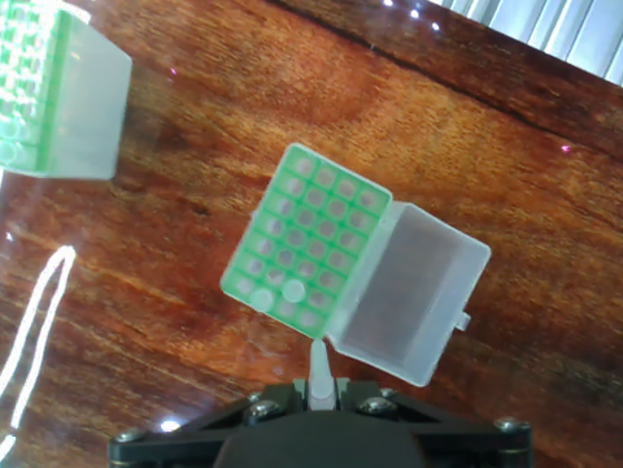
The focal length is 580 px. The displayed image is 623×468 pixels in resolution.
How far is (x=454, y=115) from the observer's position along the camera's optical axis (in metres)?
0.556

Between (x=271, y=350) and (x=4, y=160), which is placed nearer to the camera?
(x=4, y=160)

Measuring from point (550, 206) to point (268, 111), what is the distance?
0.286 metres

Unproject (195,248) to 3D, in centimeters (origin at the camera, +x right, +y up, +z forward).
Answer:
(-11.4, -1.5, 57.9)

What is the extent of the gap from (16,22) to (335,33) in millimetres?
271

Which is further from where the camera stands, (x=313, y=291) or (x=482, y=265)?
(x=482, y=265)

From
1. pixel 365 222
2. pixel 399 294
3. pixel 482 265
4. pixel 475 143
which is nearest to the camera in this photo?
pixel 365 222

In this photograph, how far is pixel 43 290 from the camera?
0.590 m

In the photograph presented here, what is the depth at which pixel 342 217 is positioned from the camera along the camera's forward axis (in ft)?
1.421

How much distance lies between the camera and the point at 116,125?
0.562 meters

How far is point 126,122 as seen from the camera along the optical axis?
57.7cm

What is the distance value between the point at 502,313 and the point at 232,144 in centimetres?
30.8

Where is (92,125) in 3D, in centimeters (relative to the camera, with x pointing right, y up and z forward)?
(-18.9, 9.4, 51.5)

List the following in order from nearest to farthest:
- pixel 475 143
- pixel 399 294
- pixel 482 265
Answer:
pixel 482 265 → pixel 399 294 → pixel 475 143

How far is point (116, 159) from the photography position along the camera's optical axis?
1.894 feet

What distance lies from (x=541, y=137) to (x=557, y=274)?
0.434 feet

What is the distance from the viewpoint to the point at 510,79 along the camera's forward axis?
1.807ft

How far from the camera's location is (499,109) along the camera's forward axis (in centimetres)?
55.3

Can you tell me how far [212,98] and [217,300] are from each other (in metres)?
0.197

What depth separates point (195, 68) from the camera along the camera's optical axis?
570mm

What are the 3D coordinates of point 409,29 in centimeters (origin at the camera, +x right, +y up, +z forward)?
(9.3, 19.4, 55.5)

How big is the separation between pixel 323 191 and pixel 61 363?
34.1 centimetres

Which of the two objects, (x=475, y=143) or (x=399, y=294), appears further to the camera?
(x=475, y=143)
